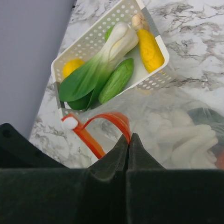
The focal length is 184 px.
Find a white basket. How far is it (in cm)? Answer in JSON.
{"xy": [88, 46], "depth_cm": 49.2}
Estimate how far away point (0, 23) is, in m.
0.531
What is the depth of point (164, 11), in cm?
44.6
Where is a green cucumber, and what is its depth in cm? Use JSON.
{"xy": [116, 80], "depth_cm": 42.9}
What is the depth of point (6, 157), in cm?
15.0
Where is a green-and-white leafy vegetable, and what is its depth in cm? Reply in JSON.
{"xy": [100, 63], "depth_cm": 40.1}
